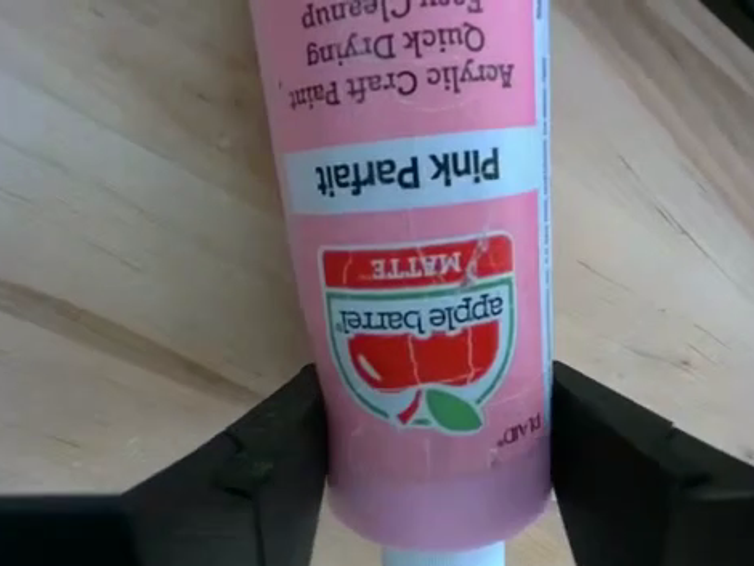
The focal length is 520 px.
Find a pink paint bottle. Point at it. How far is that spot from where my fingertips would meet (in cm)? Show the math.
Where the fingertips would meet: pixel (429, 384), depth ≈ 11.0 cm
Pink paint bottle: pixel (406, 79), depth ≈ 6.9 cm
Forward = object depth − fingertip depth = 6.9 − 11.0 = -4.1 cm
Right of the fingertips ≈ -0.7 cm
Down from the fingertips ≈ -4.8 cm
Total distance = √(forward² + right² + down²) = √((-4.1)² + (-0.7)² + (-4.8)²) = 6.4 cm
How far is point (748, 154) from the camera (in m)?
0.137
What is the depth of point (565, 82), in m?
0.122
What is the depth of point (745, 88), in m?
0.132
